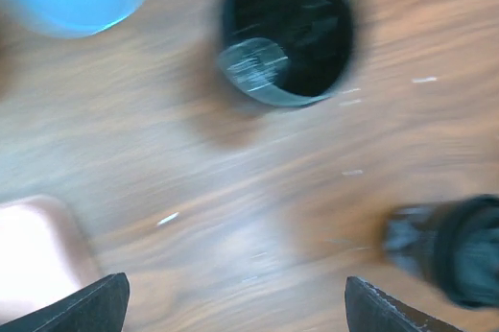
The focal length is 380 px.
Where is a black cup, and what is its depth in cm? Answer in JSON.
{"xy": [465, 246], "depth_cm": 26.8}
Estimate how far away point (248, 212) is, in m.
0.33
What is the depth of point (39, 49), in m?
0.27
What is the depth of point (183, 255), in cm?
31.5
